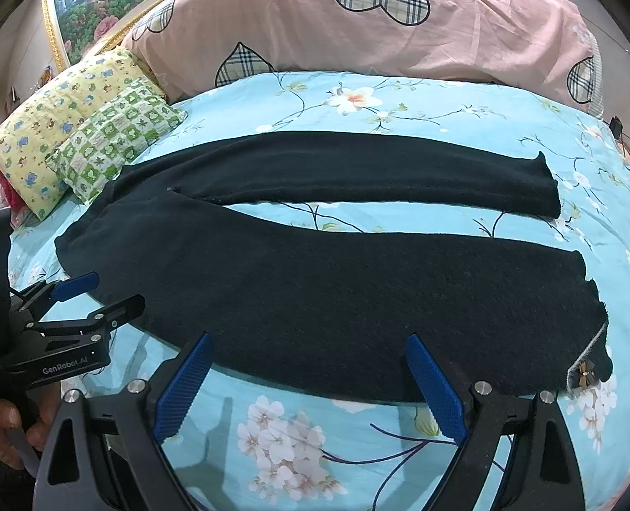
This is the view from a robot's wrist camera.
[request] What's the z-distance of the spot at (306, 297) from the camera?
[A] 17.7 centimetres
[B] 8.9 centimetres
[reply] A
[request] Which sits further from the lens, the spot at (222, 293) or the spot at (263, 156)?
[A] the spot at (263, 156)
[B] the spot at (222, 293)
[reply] A
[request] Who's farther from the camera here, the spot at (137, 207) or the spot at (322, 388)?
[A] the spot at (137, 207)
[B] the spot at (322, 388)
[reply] A
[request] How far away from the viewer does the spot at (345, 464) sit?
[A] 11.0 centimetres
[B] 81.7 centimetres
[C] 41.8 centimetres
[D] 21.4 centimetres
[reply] A
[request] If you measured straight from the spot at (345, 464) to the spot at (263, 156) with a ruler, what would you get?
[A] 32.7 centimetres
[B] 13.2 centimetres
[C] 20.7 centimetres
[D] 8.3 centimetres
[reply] A
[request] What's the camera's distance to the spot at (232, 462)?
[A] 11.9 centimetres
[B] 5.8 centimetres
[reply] A
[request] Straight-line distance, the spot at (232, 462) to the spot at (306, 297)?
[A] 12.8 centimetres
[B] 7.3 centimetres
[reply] A
